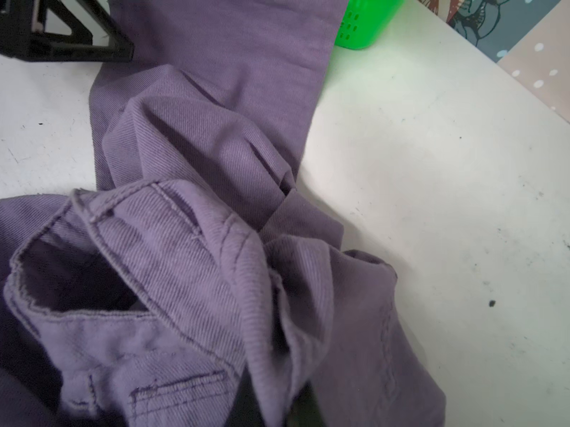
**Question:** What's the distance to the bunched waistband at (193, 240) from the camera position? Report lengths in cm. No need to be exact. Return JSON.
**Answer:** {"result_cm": 10}

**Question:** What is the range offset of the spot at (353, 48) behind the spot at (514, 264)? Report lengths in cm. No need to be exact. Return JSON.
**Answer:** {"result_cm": 5}

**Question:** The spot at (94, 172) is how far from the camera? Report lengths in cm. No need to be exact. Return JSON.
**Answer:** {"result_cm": 20}

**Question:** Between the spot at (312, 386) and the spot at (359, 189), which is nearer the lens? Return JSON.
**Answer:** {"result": "spot at (312, 386)"}

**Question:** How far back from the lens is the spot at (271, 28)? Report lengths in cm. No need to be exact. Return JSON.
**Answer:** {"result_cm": 23}

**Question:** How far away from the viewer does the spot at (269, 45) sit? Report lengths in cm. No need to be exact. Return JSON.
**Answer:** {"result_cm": 24}

